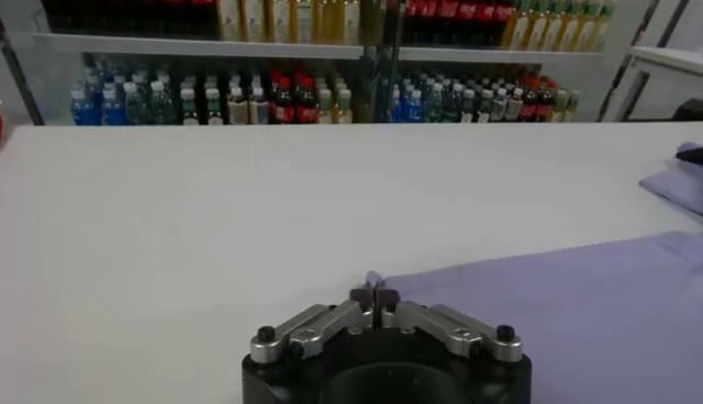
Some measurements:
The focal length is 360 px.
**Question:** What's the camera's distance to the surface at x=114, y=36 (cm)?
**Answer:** 96.4

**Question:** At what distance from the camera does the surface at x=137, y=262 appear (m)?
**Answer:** 0.234

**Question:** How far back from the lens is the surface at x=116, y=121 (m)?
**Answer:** 1.072

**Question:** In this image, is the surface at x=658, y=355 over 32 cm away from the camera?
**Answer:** nope

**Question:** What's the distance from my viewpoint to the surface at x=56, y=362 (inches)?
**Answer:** 7.0

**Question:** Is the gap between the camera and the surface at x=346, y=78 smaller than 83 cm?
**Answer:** nope

